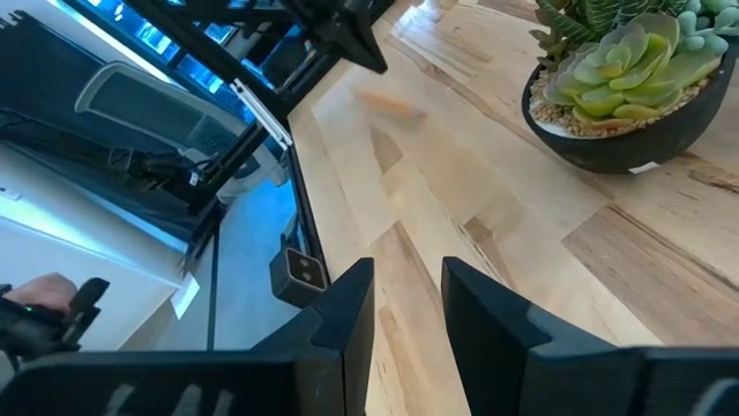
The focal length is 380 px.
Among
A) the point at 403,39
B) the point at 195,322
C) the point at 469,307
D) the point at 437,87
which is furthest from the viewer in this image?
the point at 195,322

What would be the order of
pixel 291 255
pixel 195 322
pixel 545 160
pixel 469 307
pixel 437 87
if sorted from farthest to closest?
1. pixel 195 322
2. pixel 437 87
3. pixel 291 255
4. pixel 545 160
5. pixel 469 307

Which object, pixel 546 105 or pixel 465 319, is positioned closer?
pixel 465 319

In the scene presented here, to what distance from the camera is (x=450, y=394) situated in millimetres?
238

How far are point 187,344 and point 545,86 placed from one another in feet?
8.897

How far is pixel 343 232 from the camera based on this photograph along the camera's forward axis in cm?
40.2

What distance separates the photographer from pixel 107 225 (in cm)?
282.5

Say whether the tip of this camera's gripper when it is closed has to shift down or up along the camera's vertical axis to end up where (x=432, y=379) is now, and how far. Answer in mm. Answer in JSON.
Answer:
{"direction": "down", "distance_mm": 97}

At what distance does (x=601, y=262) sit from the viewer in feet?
0.722

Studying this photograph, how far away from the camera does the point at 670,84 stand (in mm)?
171

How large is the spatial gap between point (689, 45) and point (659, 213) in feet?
0.290

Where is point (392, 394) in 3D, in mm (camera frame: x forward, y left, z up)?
(266, -11, -132)

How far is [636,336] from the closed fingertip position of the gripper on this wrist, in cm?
15.7

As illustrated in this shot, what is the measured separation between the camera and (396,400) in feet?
0.855

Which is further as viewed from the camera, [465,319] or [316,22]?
[316,22]

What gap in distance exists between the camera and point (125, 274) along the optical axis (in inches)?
109.81

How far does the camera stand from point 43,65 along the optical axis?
2760 millimetres

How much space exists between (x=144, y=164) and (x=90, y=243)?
254.0cm

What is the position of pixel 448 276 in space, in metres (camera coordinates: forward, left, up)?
(0.098, -0.019, -0.018)

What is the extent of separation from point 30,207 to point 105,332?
45.76 inches

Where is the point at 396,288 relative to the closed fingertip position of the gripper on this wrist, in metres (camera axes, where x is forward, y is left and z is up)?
(0.204, -0.007, -0.048)

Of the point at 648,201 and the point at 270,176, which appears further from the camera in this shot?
the point at 270,176

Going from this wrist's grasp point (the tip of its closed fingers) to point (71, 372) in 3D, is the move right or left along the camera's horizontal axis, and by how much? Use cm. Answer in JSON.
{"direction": "left", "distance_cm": 3.9}

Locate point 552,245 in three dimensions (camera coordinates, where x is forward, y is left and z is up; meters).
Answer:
(0.244, -0.115, -0.024)

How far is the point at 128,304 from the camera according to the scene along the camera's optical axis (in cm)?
295.1

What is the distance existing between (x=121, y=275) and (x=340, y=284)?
3.342 m

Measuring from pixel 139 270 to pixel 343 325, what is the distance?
3.306 metres
